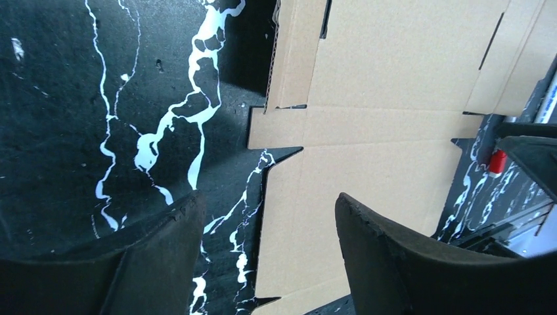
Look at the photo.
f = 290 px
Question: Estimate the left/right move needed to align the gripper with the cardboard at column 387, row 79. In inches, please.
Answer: right 3.5 inches

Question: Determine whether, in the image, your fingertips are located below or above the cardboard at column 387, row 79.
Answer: below

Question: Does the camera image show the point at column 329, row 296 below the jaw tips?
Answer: yes

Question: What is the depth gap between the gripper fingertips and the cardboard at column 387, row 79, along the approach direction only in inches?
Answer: around 4.0 inches

